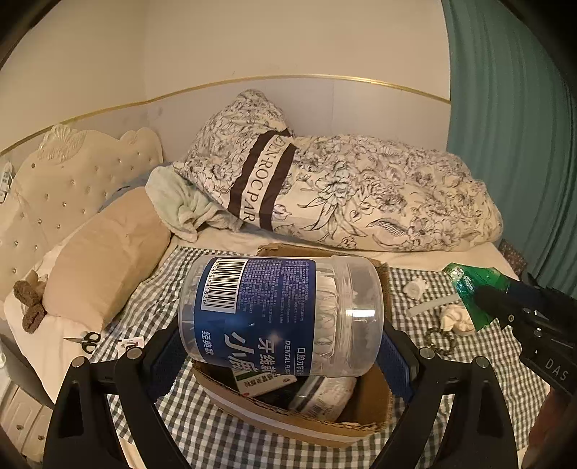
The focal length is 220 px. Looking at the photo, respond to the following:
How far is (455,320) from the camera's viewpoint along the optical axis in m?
0.355

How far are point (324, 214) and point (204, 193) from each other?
0.387 meters

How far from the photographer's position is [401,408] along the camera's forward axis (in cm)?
26.1

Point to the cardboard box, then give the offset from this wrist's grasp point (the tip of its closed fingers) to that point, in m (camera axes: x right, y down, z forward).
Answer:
(364, 426), offset (0.081, 0.137, 0.020)

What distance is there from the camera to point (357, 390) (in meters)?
0.291

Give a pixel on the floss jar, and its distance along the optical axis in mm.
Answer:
(278, 310), 84 mm

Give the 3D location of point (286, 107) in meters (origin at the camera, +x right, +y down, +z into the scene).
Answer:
(0.042, -0.815, 1.110)

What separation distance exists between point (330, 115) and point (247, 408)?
1.321m

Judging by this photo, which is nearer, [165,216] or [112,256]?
[112,256]

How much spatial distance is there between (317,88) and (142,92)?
1.292 metres

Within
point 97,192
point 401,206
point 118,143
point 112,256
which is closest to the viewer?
point 112,256

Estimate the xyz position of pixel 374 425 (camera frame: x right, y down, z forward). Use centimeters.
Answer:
(9.2, 17.1, 14.8)

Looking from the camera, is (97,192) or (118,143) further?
(118,143)

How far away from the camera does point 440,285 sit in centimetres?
48.1

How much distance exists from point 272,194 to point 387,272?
1.219ft

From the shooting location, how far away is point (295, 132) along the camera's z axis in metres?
1.187

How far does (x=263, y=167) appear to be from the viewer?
0.593 metres

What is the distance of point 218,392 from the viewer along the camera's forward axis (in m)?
0.204

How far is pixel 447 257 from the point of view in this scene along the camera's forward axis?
57.4 cm
